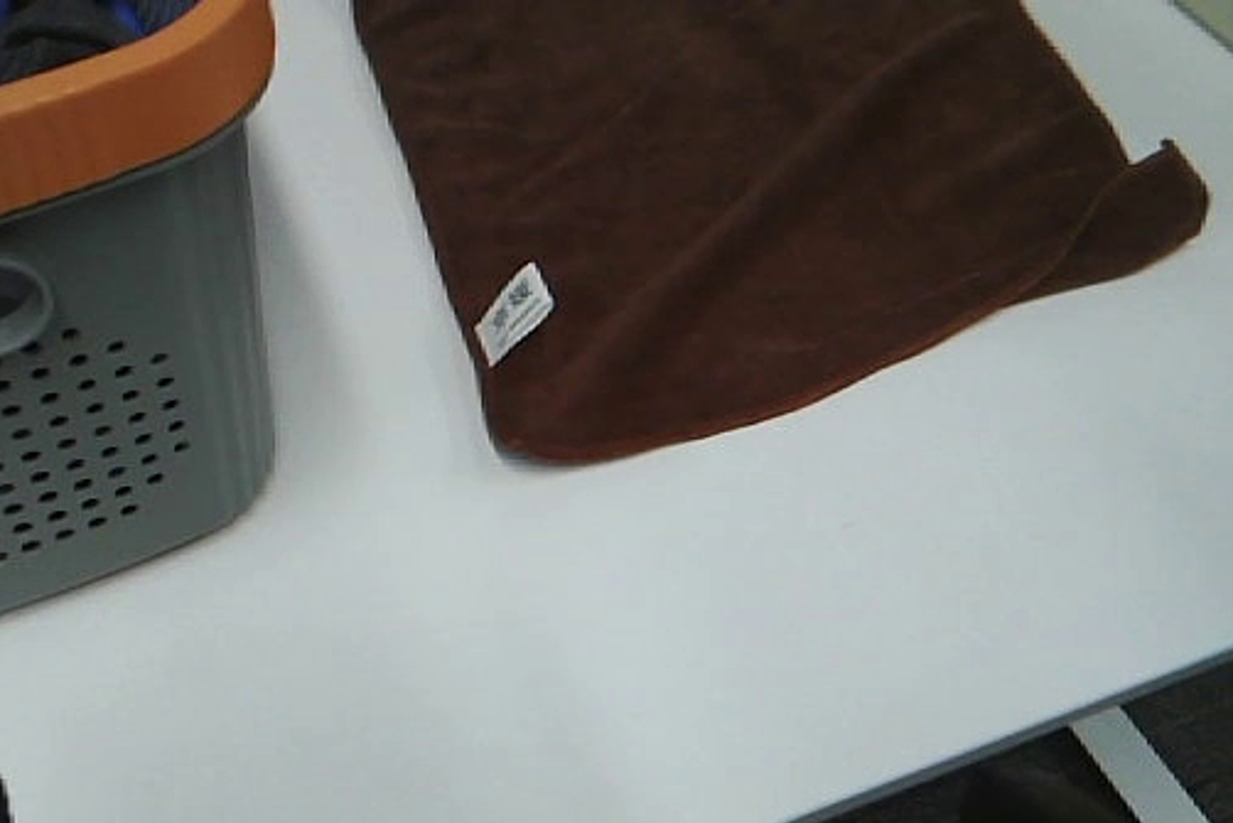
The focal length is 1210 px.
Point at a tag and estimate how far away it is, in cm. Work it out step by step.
Position in the image: (514, 310)
Opposite edges: (480, 347), (544, 283)
Size in pixels = √((544 - 480)² + (347 - 283)²) = 91 px
Actual size ≈ 3.6 cm
Depth = focal length · actual size / size in pixels = 1210 · 3.6 / 91 = 47.9 cm
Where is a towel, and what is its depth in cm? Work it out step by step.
Position in the image: (760, 197)
Opposite edges: (431, 232), (1197, 232)
Size in pixels = 1197 - 431 = 766 px
Actual size ≈ 32.8 cm
Depth = focal length · actual size / size in pixels = 1210 · 32.8 / 766 = 51.8 cm
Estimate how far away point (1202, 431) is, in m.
0.47
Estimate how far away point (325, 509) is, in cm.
43.5
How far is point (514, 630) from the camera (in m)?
0.41
